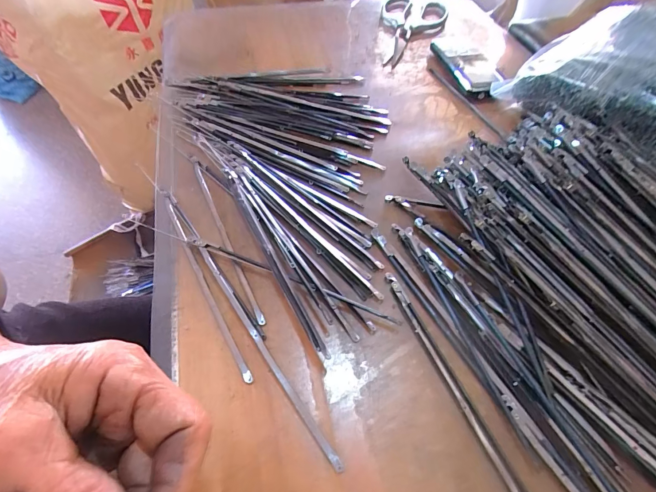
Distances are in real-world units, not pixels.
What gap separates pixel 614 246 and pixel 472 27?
21.83 inches

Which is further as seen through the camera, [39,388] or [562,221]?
[562,221]

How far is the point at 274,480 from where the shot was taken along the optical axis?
7.64 inches

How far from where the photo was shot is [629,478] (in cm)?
19.9

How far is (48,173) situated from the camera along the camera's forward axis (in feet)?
4.021

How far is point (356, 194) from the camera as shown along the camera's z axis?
32.1 cm

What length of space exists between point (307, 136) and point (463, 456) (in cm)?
29.6

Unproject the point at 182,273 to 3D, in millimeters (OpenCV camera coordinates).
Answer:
(-111, 21, 265)

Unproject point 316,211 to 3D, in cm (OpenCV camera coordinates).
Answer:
(-1.0, -3.0, 30.2)

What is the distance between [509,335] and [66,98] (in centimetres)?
87.0

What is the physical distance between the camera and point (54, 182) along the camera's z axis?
120.0cm

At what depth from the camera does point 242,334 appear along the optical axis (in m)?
0.239

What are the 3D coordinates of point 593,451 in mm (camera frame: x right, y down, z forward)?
(150, 117, 205)

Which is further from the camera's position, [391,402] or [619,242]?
[619,242]

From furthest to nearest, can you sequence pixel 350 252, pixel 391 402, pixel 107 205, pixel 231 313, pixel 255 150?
pixel 107 205, pixel 255 150, pixel 350 252, pixel 231 313, pixel 391 402

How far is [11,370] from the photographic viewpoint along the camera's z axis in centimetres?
13.0

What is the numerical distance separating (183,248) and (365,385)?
0.170m

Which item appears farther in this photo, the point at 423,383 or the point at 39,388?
the point at 423,383

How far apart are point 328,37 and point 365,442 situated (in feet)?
1.742

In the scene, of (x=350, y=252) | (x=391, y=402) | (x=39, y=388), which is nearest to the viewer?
(x=39, y=388)

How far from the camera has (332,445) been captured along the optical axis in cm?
20.4

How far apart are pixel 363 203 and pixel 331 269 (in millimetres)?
77

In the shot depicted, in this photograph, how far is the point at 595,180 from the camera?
0.879 feet
